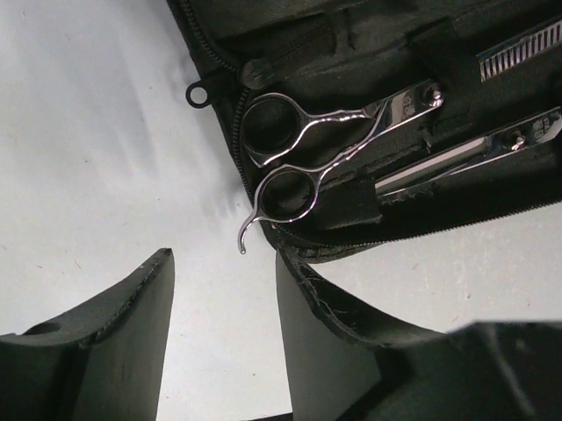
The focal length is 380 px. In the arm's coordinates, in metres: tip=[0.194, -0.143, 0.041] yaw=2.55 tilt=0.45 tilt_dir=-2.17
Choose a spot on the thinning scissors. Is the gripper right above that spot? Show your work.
Thinning scissors: pixel (412, 103)
Going straight down, the gripper lands at: (224, 222)
Gap right in the image ~ 0.074 m
Gap up in the image ~ 0.057 m
Image right, in the arm's axes = (cos(yaw), sin(yaw)) = (cos(2.55), sin(2.55)) = (-0.830, 0.558)
Image up, in the arm's axes = (-sin(yaw), cos(yaw)) = (-0.558, -0.830)
Move = gap right * image right + gap up * image up = 0.074 * (-0.830, 0.558) + 0.057 * (-0.558, -0.830) = (-0.093, -0.006) m
Goal = tip + move = (0.194, -0.143) + (-0.093, -0.006) = (0.101, -0.149) m
Length of the move = sqrt((-0.093)**2 + (-0.006)**2) = 0.093 m
Lined up (within 0.02 m)? 0.093 >= 0.02, so no
